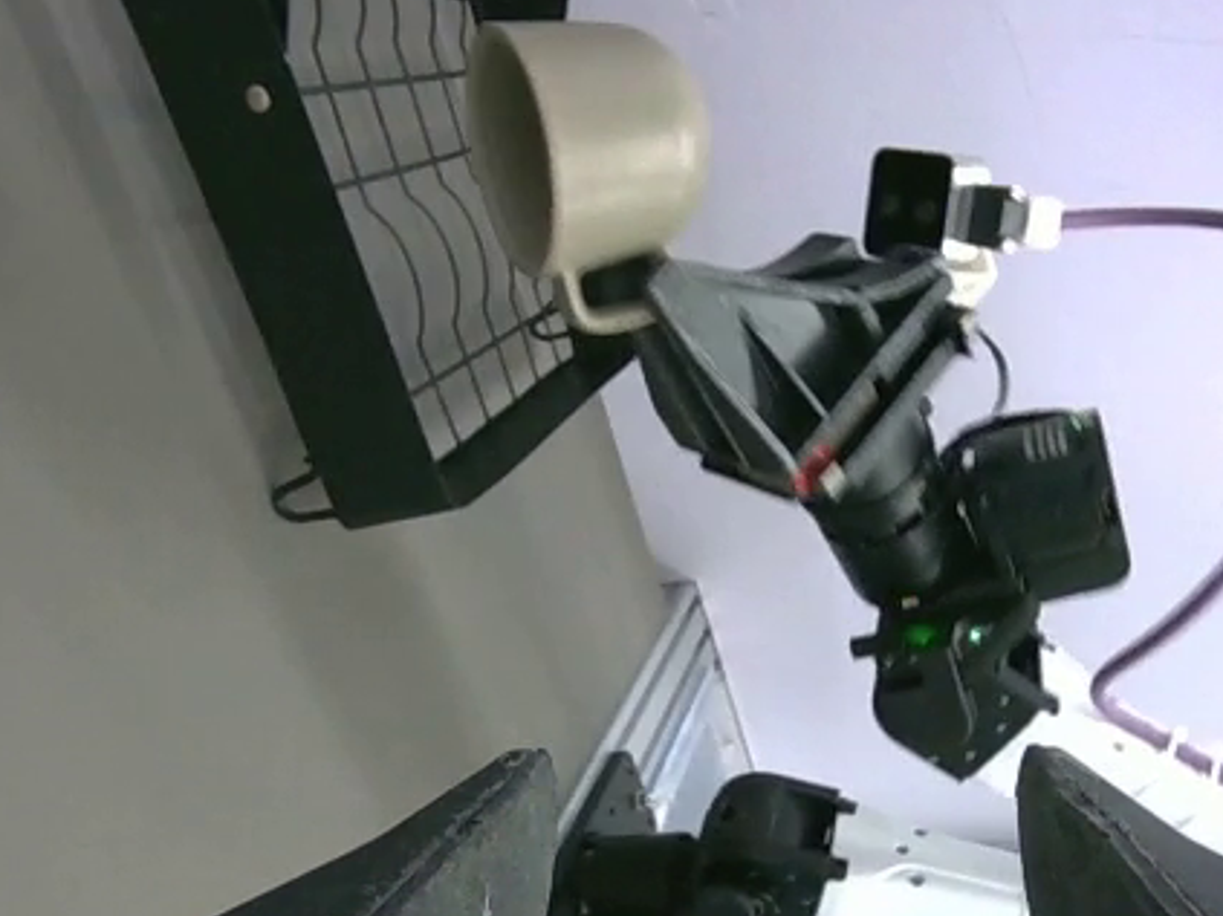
To fit around the small beige mug seen at (591,119), the fingers should spread 2.5 in.
The camera sees the small beige mug seen at (591,119) at a depth of 11.7 in.
